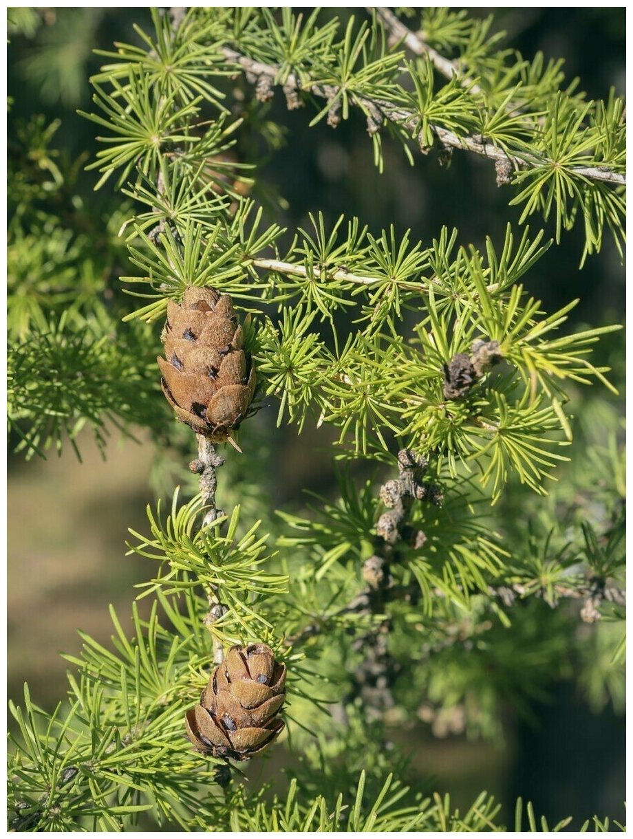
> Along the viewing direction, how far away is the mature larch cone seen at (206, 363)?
approx. 9.8 in
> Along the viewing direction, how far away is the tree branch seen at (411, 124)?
approx. 10.9 in
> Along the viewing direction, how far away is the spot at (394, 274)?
approx. 10.4 in
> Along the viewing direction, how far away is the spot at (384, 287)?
approx. 10.5 in
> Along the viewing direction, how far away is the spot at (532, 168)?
approx. 10.7 in
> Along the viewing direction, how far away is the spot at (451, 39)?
approx. 13.8 in
